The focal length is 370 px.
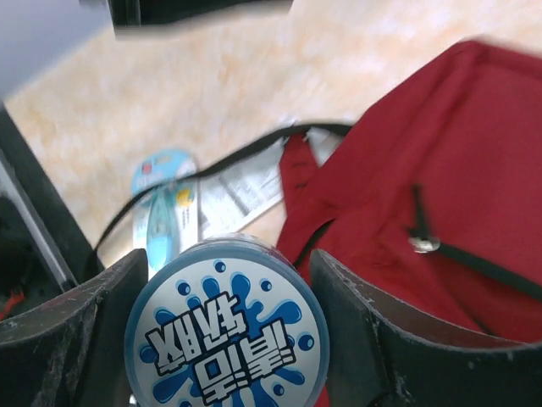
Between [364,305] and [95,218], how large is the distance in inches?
15.32

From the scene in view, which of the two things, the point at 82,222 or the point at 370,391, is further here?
the point at 82,222

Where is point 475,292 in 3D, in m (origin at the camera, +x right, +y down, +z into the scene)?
(0.135, 0.059, 0.252)

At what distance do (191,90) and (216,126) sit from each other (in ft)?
0.227

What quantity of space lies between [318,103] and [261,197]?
0.136 m

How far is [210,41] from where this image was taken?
492 millimetres

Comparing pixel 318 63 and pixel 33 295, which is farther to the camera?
pixel 318 63

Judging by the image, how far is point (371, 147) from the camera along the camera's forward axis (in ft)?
1.128

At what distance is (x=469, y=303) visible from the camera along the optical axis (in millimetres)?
256

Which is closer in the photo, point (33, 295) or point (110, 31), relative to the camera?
point (33, 295)

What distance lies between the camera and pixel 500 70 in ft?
1.084

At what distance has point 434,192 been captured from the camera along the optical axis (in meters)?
0.272

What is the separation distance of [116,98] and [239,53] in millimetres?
173

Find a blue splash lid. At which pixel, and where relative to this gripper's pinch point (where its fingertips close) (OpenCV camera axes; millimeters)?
[227, 326], offset (3, 15, -41)

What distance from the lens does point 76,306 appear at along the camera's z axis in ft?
0.273

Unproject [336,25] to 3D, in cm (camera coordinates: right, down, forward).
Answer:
(8.3, -22.7, 47.6)

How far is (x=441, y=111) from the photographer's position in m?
0.311

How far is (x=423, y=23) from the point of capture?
462 millimetres
